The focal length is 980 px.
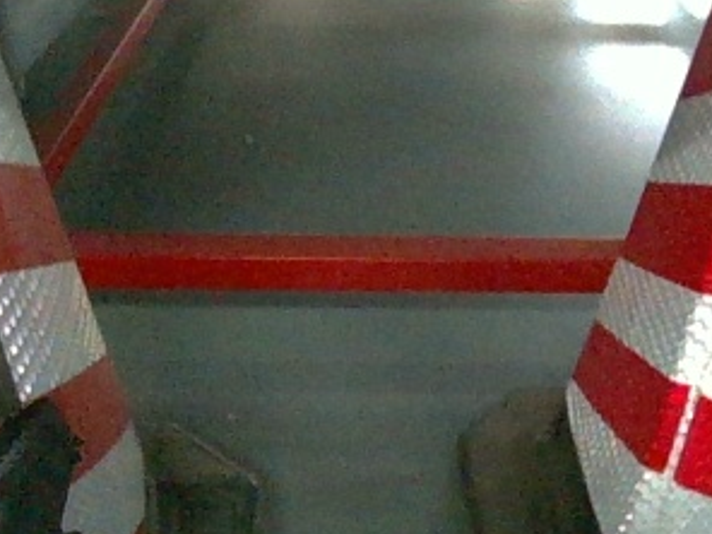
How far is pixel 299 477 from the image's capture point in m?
0.854

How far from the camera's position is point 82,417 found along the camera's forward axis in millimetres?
575

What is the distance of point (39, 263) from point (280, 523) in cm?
36.7

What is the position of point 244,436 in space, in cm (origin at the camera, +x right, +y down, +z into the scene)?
(-10.0, 15.4, 89.7)

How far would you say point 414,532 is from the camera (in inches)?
31.53

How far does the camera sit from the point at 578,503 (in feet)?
2.501

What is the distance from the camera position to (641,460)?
620mm

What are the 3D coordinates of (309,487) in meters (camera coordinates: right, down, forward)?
(-0.039, 0.188, 0.846)

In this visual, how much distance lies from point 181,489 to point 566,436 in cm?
32.2

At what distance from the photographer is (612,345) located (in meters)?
0.689

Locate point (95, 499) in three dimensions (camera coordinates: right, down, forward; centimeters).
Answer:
(-15.1, 13.5, 58.0)

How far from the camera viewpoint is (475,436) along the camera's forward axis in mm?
865

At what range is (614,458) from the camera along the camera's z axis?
662 millimetres

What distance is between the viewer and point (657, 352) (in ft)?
1.987
